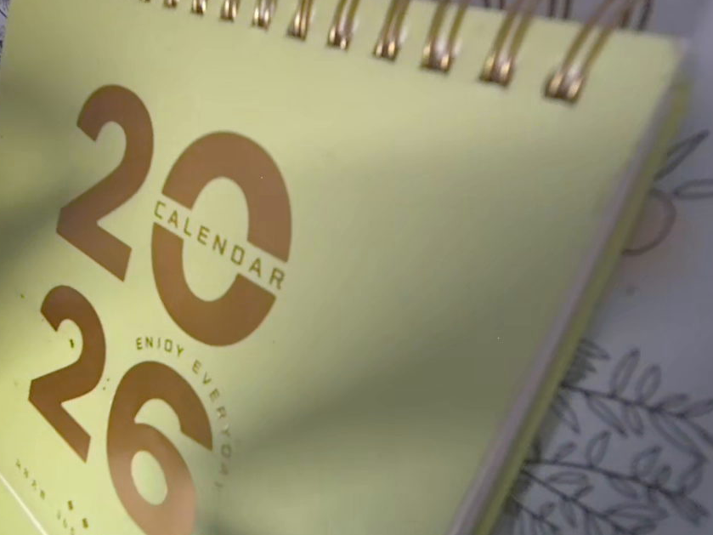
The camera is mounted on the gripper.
Q: Nearer to camera: the spot at (121, 8), or the spot at (606, 141)?
A) the spot at (606, 141)
B) the spot at (121, 8)
A: A
Q: For this image, determine the depth of the spot at (162, 354).
A) 11.2 cm
B) 6.8 cm
C) 4.2 cm
A: A
Q: Which is further off, the spot at (87, 116) or the spot at (407, 519)?
A) the spot at (87, 116)
B) the spot at (407, 519)
A: A
Q: The spot at (581, 208) is how far from the camera?
A) 8.1 cm
B) 15.8 cm
A: A
Q: Work out how far the spot at (218, 153) is from the camera's viewpoint.
A) 21.2 cm
B) 10.7 cm
C) 5.4 cm
D) 2.7 cm
A: B
Q: In three-dimensional space, how far apart are the spot at (218, 153) and the spot at (581, 208)?
A) 6.1 cm
B) 12.9 cm
A: A
Q: What is the true 3D distance from the spot at (121, 8) to the spot at (87, 116)?
A) 2.3 cm
B) 0.6 cm
C) 1.1 cm
A: A
